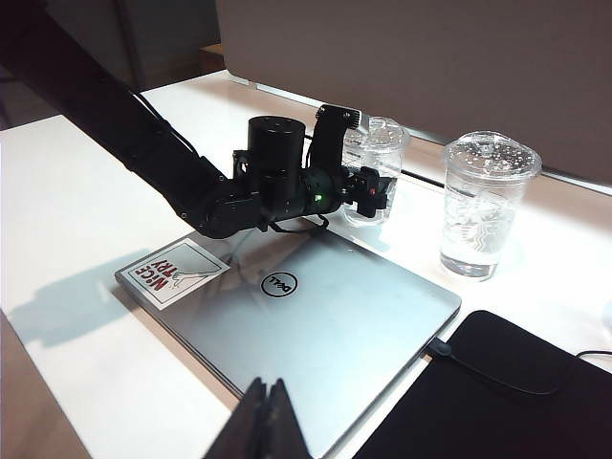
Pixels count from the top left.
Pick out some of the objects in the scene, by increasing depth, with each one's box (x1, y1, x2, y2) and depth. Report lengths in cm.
1. black mat: [355, 311, 612, 459]; 36.5 cm
2. silver laptop: [116, 230, 460, 457]; 44.4 cm

